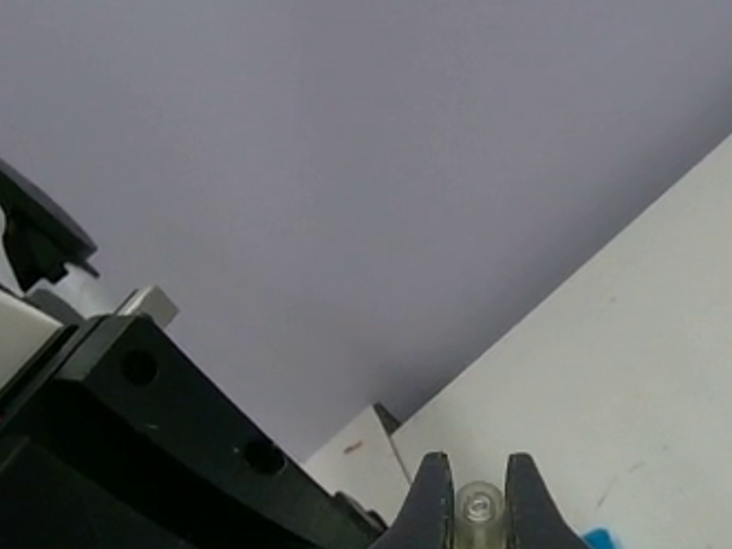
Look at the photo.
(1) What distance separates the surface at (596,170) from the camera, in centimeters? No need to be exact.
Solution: 82 centimeters
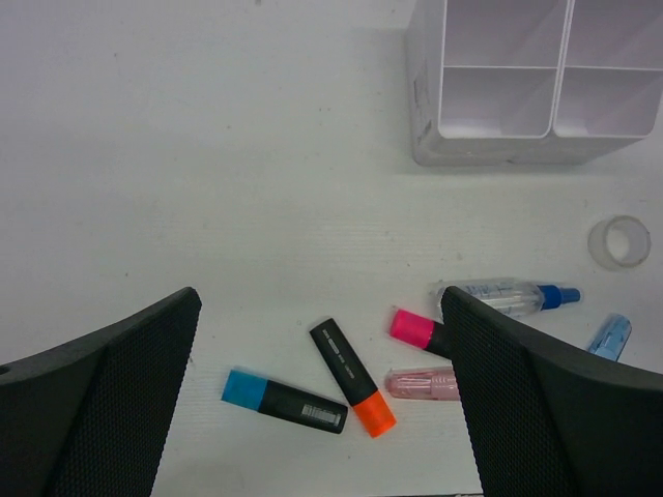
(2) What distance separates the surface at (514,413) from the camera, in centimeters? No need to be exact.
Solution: 9 centimeters
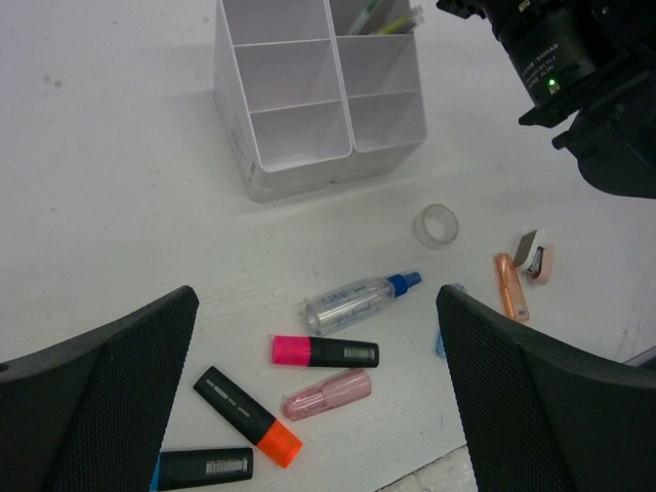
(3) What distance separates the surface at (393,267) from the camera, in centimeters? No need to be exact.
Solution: 44 centimeters
